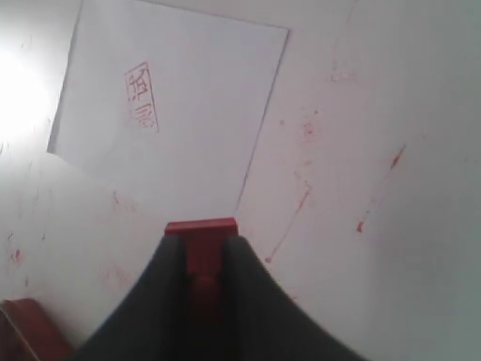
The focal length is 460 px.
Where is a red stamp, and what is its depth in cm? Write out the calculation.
Pixel: (137, 79)
Opposite edges: (136, 67), (145, 127)
Size in pixels = √((145 - 136)² + (127 - 67)²) = 61 px
Physical size ≈ 3.4 cm
Depth = focal length × physical size / size in pixels = 460 × 3.4 / 61 = 25.6 cm
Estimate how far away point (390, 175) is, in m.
0.167
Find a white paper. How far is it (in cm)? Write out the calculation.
Pixel: (167, 86)
Opposite edges: (142, 202), (185, 10)
Size in pixels = √((185 - 142)² + (202 - 10)²) = 197 px
Physical size ≈ 10.1 cm
Depth = focal length × physical size / size in pixels = 460 × 10.1 / 197 = 23.6 cm
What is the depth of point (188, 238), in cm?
11.8
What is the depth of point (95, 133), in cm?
27.6
